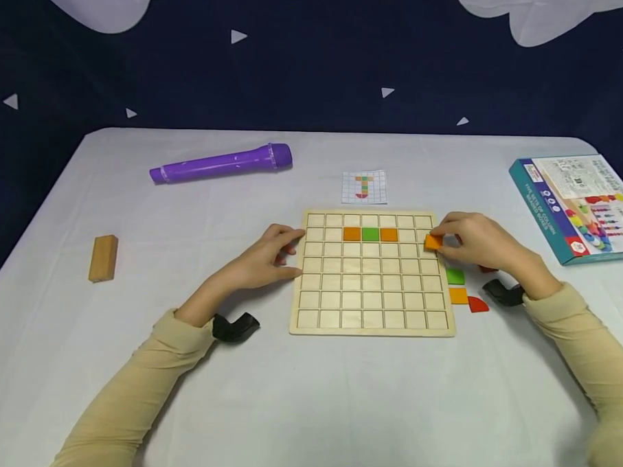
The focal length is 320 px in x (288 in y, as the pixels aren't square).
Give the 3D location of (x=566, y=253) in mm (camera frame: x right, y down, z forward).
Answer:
(385, 34, 444)

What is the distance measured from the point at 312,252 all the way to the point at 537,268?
302 millimetres

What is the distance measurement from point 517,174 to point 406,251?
273 millimetres

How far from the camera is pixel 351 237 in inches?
19.71

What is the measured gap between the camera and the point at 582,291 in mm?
433

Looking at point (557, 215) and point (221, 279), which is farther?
point (557, 215)

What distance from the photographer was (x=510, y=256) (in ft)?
1.18

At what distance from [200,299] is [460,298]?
1.114ft

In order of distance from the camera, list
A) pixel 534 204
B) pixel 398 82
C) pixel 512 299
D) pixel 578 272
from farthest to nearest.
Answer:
pixel 398 82 → pixel 534 204 → pixel 578 272 → pixel 512 299

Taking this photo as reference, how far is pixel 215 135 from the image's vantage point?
0.66m

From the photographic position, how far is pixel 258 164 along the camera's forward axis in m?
0.57

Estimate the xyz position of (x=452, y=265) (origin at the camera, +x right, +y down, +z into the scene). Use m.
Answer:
(0.213, 0.054, 0.467)

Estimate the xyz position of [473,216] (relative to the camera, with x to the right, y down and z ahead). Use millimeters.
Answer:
(215, -25, 405)

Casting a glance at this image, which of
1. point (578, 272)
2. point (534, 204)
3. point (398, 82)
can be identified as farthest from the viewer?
point (398, 82)

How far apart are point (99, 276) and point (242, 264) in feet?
0.71

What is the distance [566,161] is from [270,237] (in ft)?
1.79

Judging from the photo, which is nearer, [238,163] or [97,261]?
[97,261]

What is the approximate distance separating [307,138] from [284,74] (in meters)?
0.13

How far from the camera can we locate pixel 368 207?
53.9 centimetres

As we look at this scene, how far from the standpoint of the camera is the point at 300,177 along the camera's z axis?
58.6 cm

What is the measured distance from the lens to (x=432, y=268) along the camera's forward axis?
46.6cm

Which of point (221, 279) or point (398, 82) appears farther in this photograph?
point (398, 82)

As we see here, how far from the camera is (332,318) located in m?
0.43
